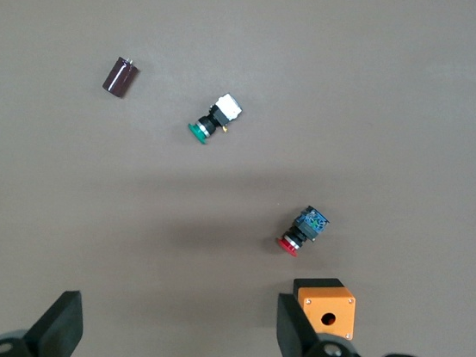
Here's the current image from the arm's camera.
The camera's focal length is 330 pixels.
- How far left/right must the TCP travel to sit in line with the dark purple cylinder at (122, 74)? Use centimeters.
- 10.4 centimeters to the left
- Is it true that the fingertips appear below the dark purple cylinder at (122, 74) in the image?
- yes
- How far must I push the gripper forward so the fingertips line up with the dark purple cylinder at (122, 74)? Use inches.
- 13.3 inches
